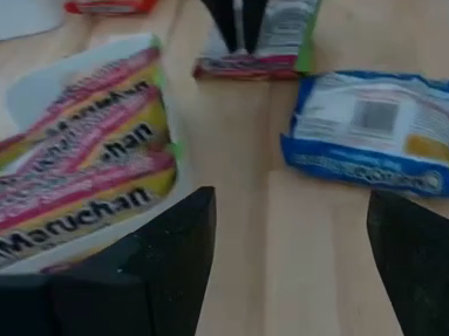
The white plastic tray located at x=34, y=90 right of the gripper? no
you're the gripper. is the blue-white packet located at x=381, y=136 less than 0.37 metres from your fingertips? yes
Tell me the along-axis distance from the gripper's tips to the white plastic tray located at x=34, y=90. about 0.201 metres
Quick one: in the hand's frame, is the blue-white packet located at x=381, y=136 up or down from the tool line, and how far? down by 0.032 metres
